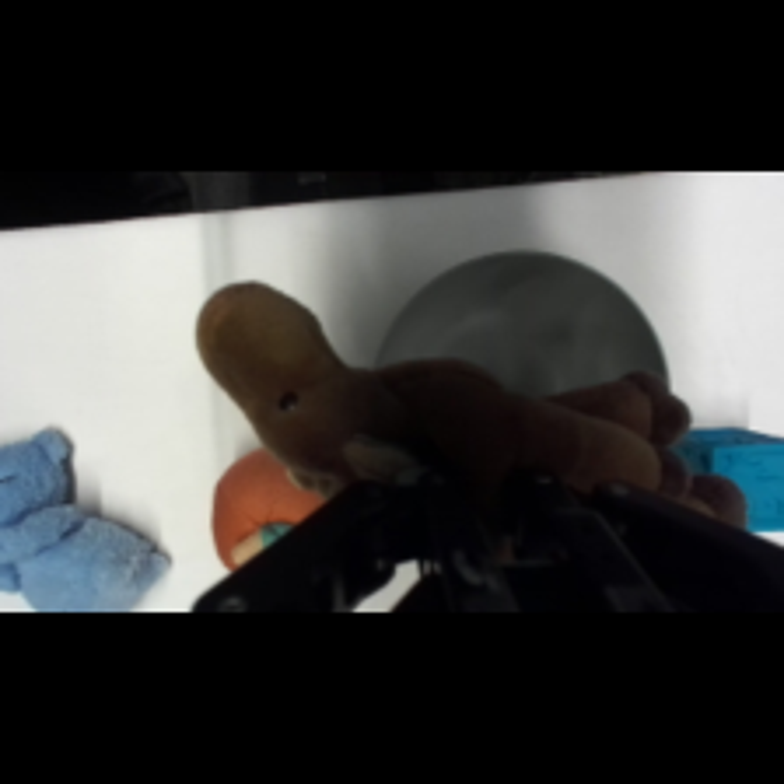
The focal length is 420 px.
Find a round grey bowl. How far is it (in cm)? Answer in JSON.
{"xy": [544, 323], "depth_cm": 29.8}
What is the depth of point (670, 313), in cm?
30.7
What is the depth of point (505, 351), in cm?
30.7
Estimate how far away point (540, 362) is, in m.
0.31
